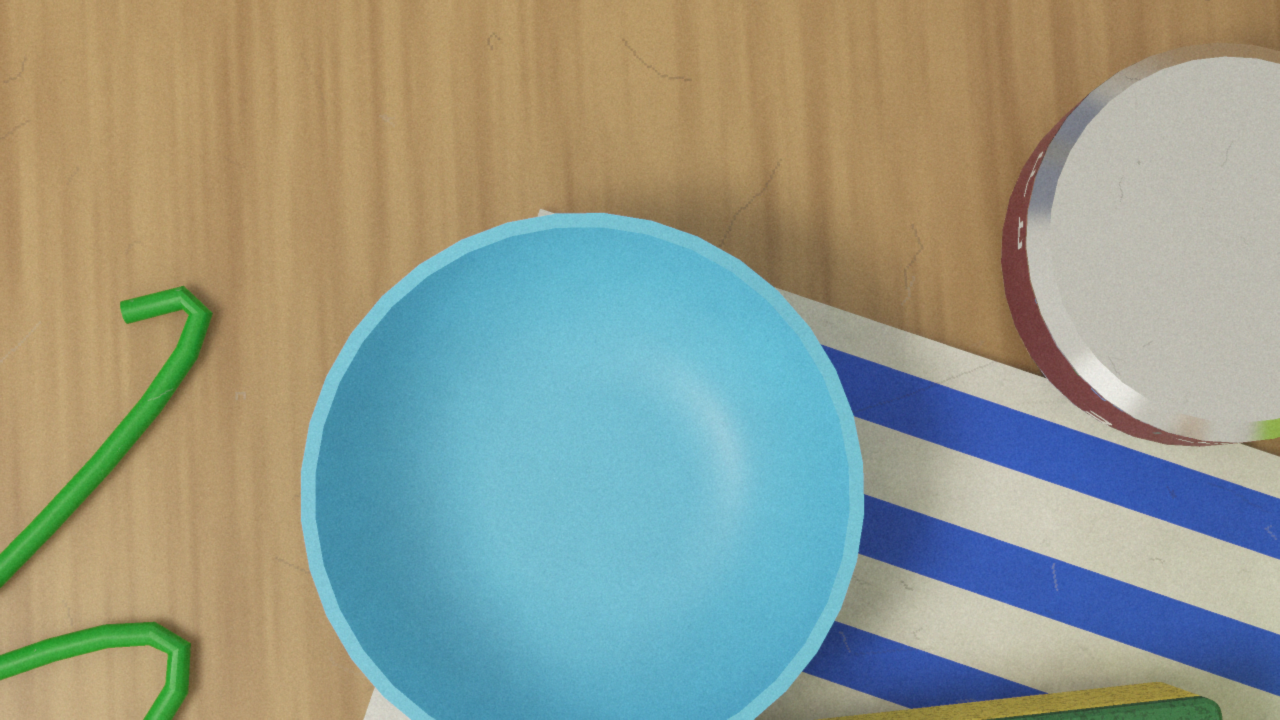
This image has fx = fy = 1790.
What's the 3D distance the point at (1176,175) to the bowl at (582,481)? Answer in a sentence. It's about 0.144 m.
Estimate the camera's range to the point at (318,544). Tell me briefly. Depth: 0.368 m.
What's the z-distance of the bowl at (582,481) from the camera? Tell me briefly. Approximately 0.401 m.
